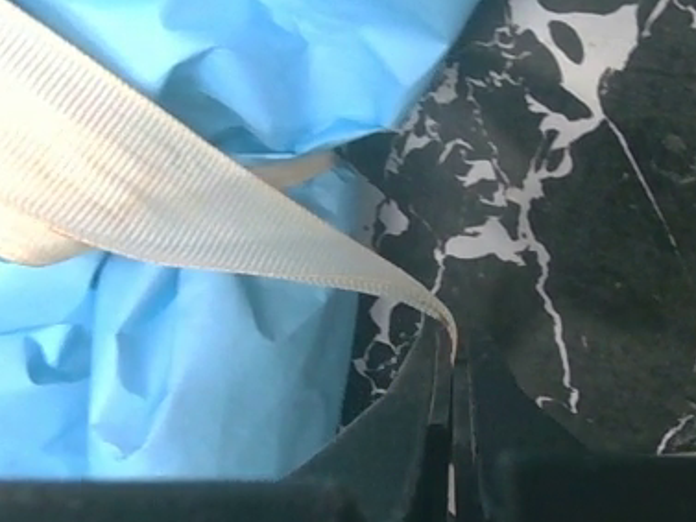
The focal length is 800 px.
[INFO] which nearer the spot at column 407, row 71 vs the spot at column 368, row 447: spot at column 368, row 447
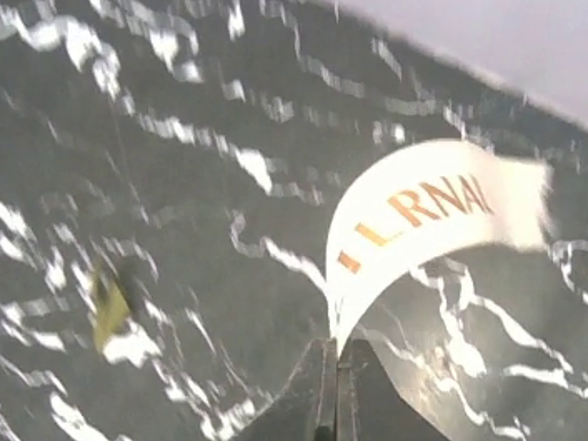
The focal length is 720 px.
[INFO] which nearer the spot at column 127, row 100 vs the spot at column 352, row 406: spot at column 352, row 406
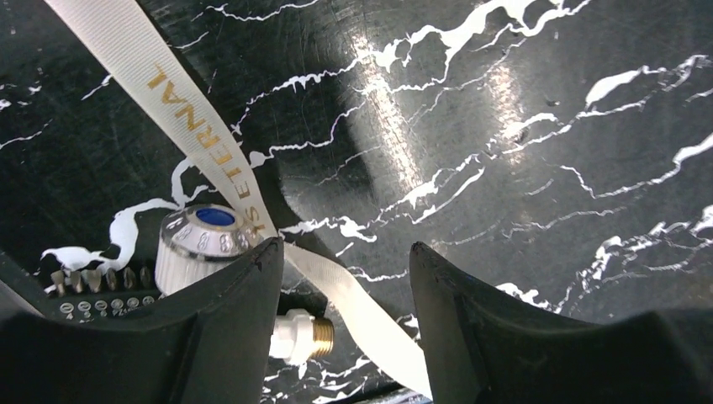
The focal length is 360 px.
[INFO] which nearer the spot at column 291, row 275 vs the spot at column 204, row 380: spot at column 204, row 380
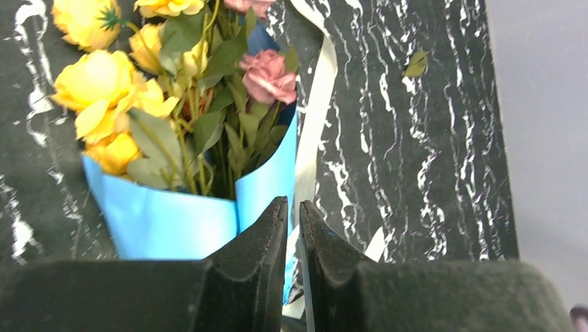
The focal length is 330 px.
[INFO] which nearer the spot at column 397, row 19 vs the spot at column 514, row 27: spot at column 397, row 19
